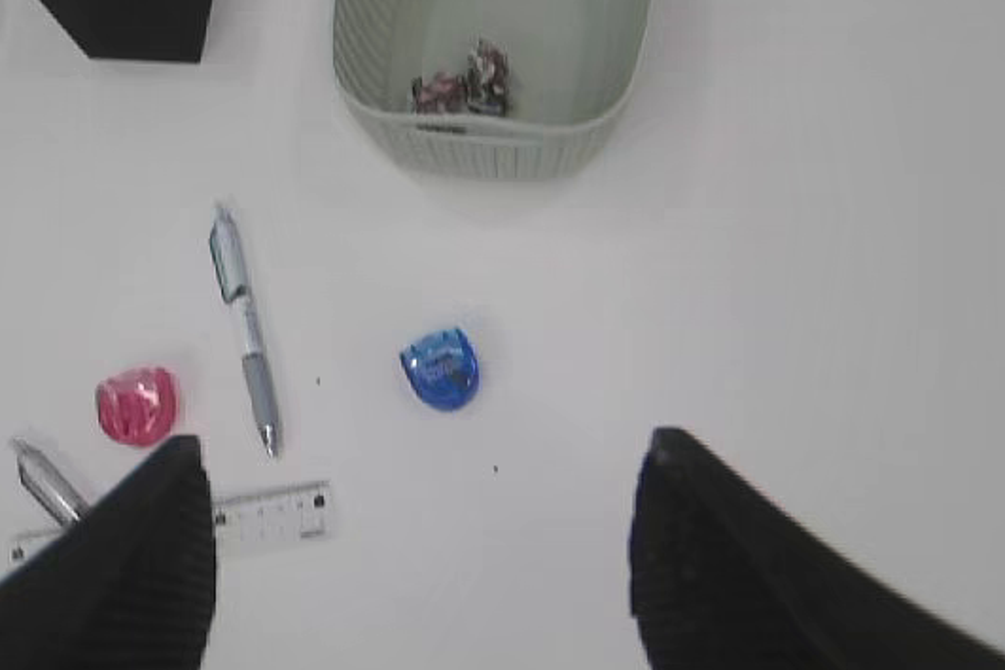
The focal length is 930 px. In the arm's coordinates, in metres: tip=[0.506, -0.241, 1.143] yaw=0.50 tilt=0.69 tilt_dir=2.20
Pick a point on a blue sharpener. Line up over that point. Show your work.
Blue sharpener: at (441, 368)
Where the gripper would land: (482, 493)
Gap right in the image ≈ -0.019 m
Gap up in the image ≈ 0.062 m
Image right, in the arm's axes = (cos(yaw), sin(yaw)) = (cos(0.50), sin(0.50)) = (0.878, 0.479)
Image up, in the arm's axes = (-sin(yaw), cos(yaw)) = (-0.479, 0.878)
Move = gap right × image right + gap up × image up = -0.019 × (0.878, 0.479) + 0.062 × (-0.479, 0.878) = (-0.046, 0.045) m
Goal = tip + move = (0.506, -0.241) + (-0.046, 0.045) = (0.460, -0.196) m
Distance to move = √((-0.046)² + 0.045²) = 0.064 m
Lined up before the move (within 0.02 m)? 0.064 ≥ 0.02, so no
